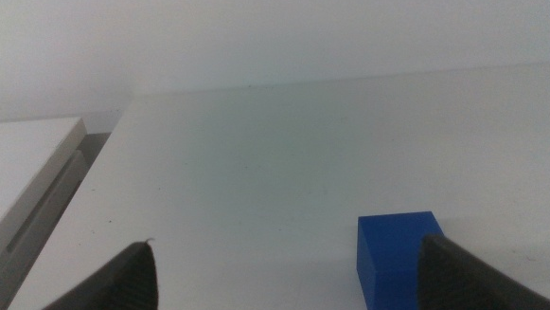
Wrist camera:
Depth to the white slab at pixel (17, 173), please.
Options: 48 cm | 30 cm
48 cm
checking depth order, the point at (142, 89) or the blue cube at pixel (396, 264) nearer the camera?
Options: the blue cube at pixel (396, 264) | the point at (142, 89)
the blue cube at pixel (396, 264)
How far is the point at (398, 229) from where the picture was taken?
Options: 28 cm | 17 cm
28 cm
